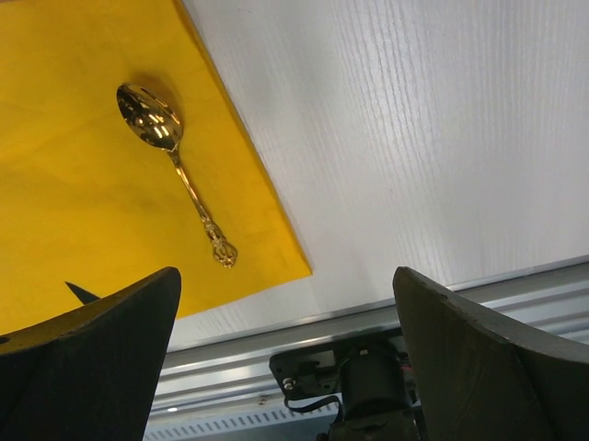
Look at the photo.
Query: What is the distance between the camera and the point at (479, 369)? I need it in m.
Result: 0.083 meters
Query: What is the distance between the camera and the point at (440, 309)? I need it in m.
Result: 0.105 meters
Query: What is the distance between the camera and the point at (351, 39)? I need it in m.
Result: 0.228 meters
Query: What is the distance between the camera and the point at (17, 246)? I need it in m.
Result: 0.310 meters
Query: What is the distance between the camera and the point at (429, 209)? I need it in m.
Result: 0.291 meters
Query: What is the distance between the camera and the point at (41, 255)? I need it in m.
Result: 0.315 meters
